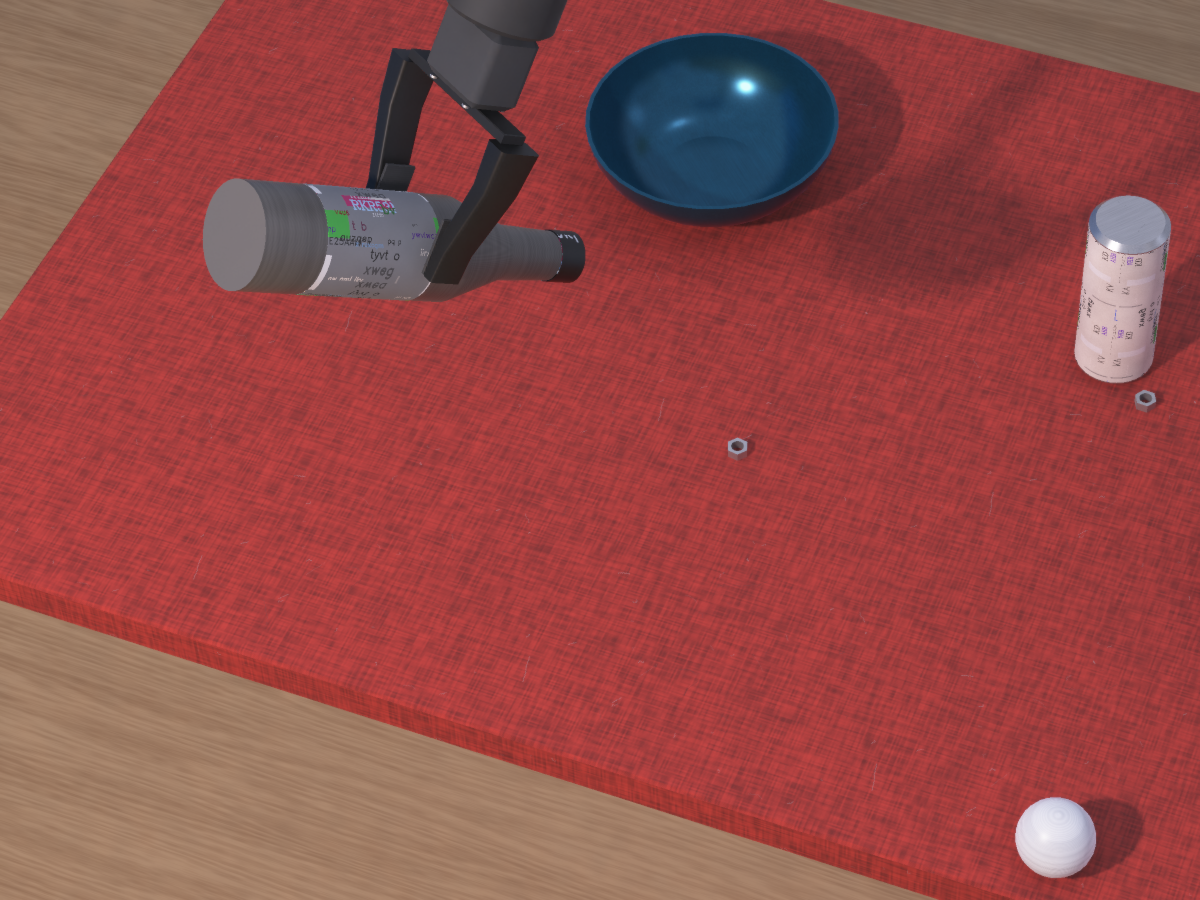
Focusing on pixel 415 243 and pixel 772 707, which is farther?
pixel 772 707

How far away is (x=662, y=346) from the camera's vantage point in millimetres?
2299

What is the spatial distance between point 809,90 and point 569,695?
0.532 meters

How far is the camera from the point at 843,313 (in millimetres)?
2313

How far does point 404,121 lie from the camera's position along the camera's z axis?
185.9cm

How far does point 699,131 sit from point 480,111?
649 mm

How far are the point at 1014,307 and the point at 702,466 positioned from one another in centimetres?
25.8

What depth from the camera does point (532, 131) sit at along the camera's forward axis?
8.006ft

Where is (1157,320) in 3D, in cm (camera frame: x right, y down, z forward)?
(37.2, -8.6, 223.3)

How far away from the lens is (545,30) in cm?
178.0

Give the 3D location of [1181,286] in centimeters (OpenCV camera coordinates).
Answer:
(40.3, -11.3, 231.9)

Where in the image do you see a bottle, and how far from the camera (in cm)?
(362,243), 179.8 cm

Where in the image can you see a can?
(1122, 288)

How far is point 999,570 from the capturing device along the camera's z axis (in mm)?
2162

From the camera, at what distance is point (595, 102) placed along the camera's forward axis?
2.383 meters

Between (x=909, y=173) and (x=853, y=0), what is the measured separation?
5.043 ft

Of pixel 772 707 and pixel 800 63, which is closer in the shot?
pixel 772 707

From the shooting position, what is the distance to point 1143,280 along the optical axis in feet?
7.162

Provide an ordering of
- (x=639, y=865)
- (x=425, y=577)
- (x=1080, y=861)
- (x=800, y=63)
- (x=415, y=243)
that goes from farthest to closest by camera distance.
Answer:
(x=639, y=865), (x=800, y=63), (x=425, y=577), (x=1080, y=861), (x=415, y=243)
